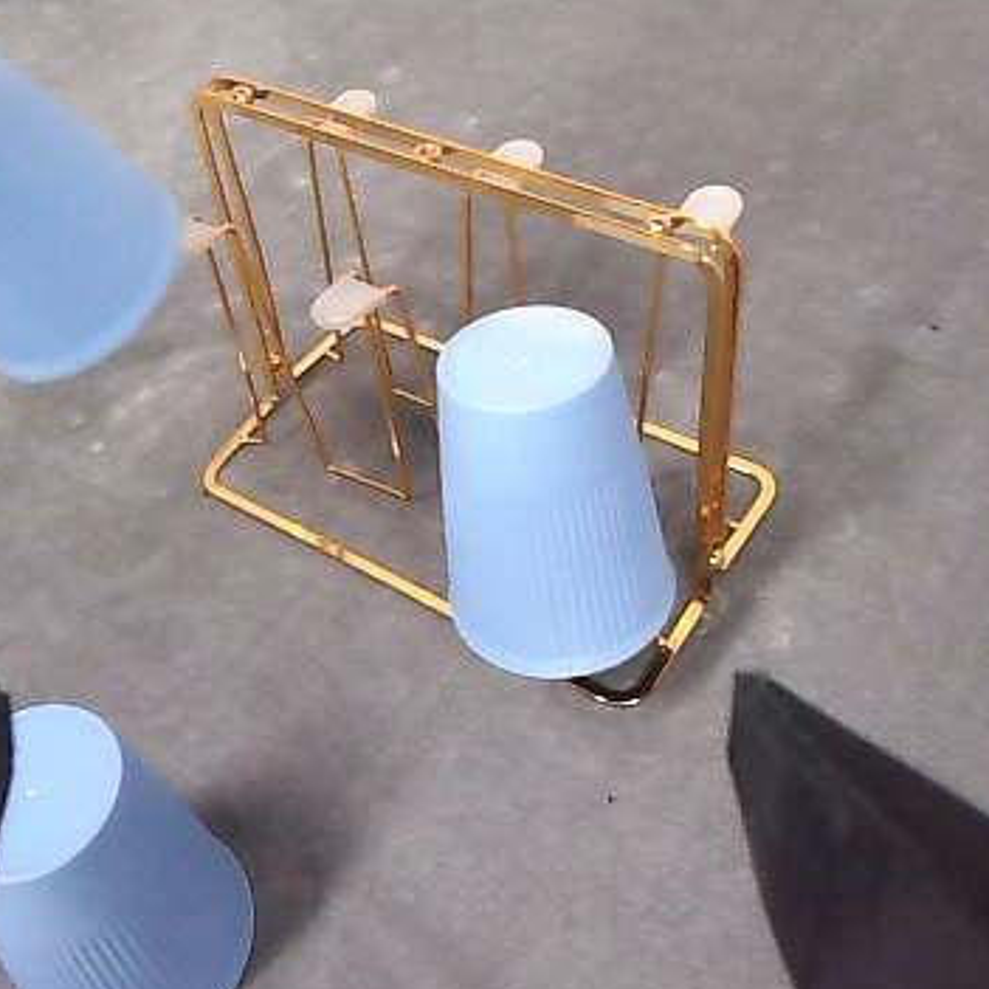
In the wrist camera frame, the gripper points at the standing cup by going down.
The side-to-side move that centers the gripper on the standing cup is 75 mm left.
